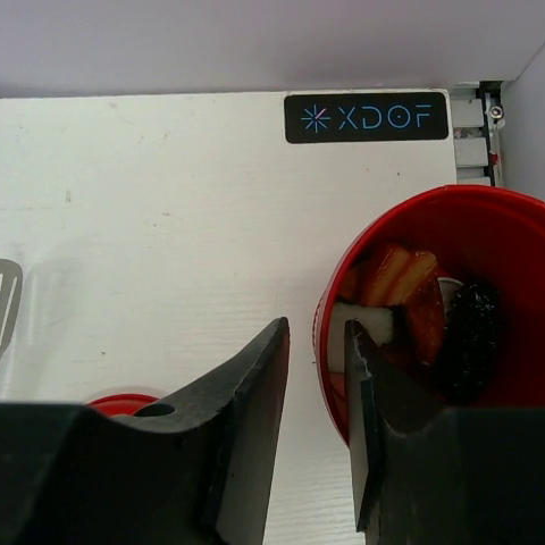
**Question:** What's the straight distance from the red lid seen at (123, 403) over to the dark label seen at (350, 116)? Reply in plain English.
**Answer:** approx 23.5 cm

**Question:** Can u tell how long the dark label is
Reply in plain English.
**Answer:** I'd guess 11.1 cm.

